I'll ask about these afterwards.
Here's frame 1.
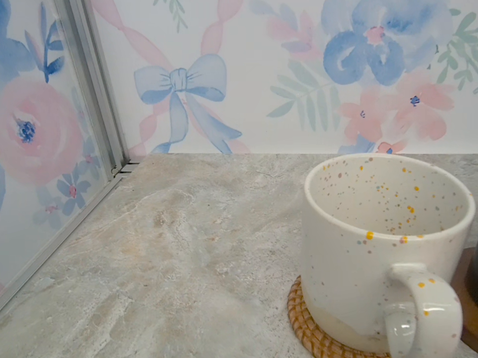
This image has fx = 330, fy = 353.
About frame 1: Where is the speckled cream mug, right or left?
Right

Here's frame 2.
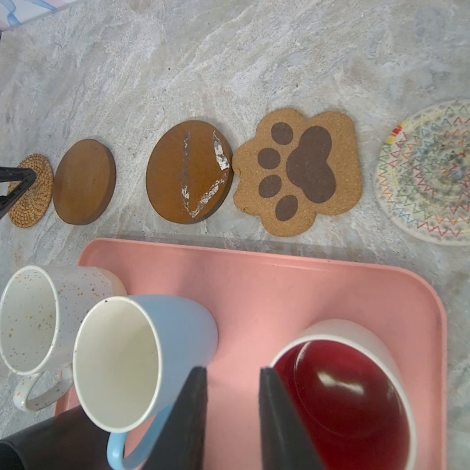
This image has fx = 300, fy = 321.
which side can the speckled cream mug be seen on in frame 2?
Left

